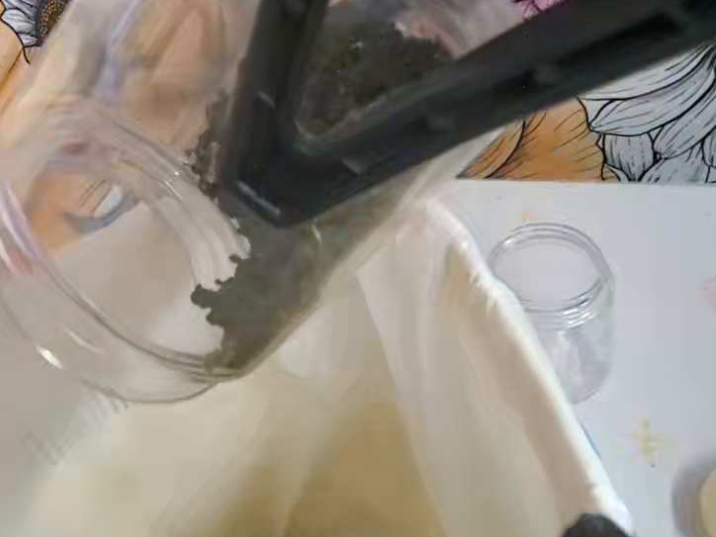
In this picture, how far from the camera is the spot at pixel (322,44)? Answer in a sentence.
The depth of the spot at pixel (322,44) is 10.3 cm.
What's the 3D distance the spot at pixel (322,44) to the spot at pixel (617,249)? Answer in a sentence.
The distance from the spot at pixel (322,44) to the spot at pixel (617,249) is 57.3 cm.
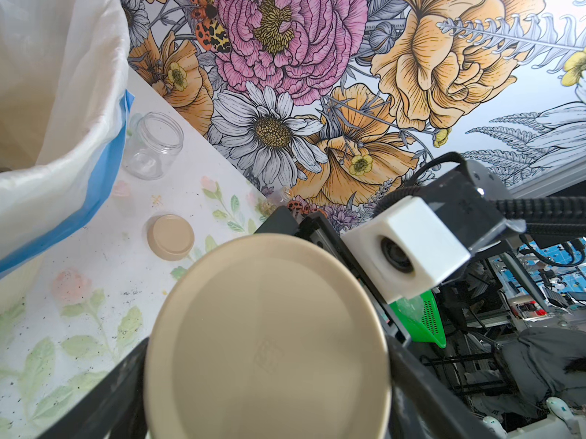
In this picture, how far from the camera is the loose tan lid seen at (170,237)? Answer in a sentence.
The depth of the loose tan lid seen at (170,237) is 44.0 cm.
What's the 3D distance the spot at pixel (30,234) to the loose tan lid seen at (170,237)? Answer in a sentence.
The distance from the spot at pixel (30,234) to the loose tan lid seen at (170,237) is 31.6 cm.
